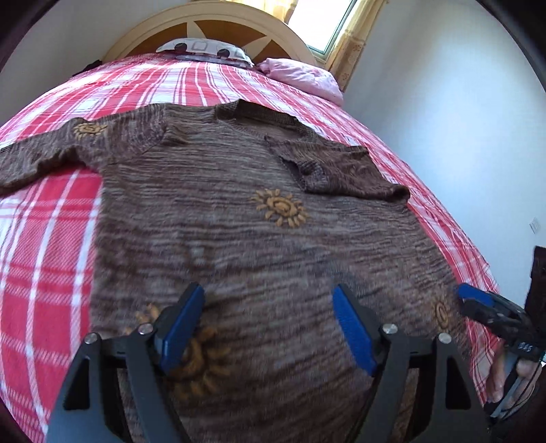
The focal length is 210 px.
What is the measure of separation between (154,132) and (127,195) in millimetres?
114

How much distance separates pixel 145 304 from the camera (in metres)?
0.10

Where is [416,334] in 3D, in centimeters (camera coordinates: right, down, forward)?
(13.9, 9.5, 13.9)

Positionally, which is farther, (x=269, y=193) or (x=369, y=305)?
(x=269, y=193)

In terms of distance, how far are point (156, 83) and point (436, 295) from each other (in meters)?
0.71

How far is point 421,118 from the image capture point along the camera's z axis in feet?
4.13

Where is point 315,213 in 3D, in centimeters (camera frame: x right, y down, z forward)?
(5.0, -1.9, 21.0)

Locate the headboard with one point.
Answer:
(212, 20)

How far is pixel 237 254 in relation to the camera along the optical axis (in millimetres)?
144

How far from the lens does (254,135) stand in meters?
0.29

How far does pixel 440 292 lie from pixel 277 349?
22.8cm

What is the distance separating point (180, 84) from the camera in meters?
0.41

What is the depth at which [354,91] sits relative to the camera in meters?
1.65

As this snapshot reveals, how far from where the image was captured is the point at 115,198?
13.3 centimetres

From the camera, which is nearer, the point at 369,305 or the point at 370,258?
the point at 369,305

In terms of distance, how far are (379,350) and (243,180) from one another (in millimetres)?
185

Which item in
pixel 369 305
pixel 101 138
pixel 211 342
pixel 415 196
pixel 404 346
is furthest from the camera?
pixel 415 196

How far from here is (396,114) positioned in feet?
4.98

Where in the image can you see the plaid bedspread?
[44,258]
